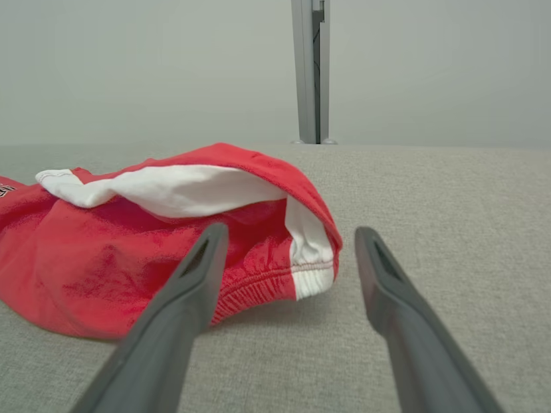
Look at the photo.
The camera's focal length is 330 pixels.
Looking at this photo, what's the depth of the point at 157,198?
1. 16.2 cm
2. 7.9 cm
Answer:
1.
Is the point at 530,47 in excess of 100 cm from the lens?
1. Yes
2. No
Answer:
2.
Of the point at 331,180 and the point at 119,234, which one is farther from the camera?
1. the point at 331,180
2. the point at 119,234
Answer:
1.
